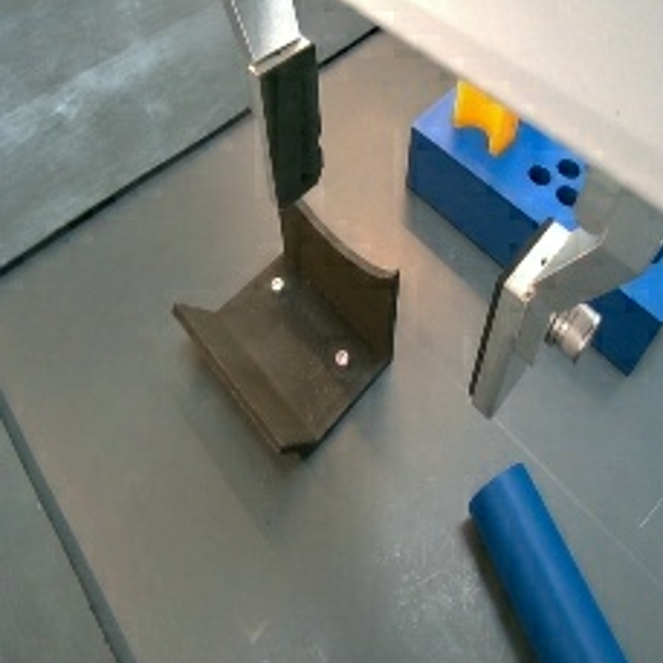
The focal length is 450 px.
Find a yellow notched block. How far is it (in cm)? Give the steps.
Pixel: (479, 120)
Opposite edges: (455, 97), (512, 140)
Size in the image = sqrt((512 - 455)**2 + (140 - 97)**2) = 71 px
True size ~ 5.6 cm
Distance = focal length * true size / size in the image = 450 * 5.6 / 71 = 35.5 cm
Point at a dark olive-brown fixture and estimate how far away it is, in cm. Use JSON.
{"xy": [290, 351], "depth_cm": 33.8}
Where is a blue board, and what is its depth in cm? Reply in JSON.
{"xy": [508, 195], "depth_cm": 35.1}
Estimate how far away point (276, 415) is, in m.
0.295
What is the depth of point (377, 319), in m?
0.316
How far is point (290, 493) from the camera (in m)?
0.299
